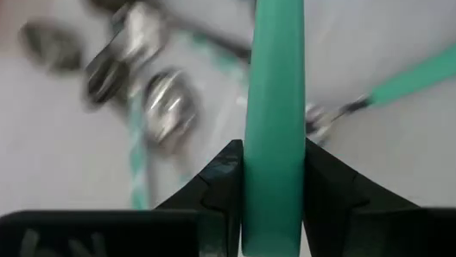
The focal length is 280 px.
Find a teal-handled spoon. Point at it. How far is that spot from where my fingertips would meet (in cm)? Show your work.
Where the fingertips would meet: at (262, 153), depth ≈ 11.0 cm
Teal-handled spoon: at (273, 76), depth ≈ 8.8 cm
Ahead = object depth − fingertip depth = 8.8 − 11.0 = -2.2 cm
Right of the fingertips ≈ 0.2 cm
Down from the fingertips ≈ -2.8 cm
Straight-line distance = √(ahead² + right² + down²) = √((-2.2)² + 0.2² + (-2.8)²) = 3.6 cm
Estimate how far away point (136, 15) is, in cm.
23.2
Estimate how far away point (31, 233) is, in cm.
3.6
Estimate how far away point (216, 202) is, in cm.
6.0
